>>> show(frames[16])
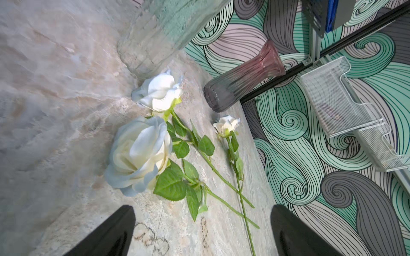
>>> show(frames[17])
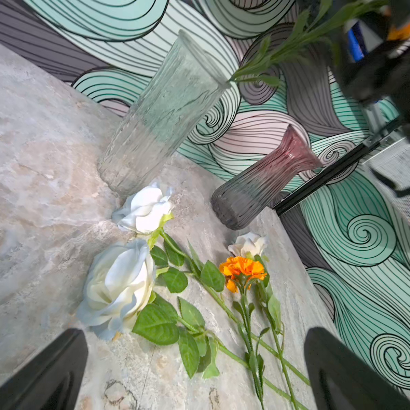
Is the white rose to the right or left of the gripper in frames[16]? left
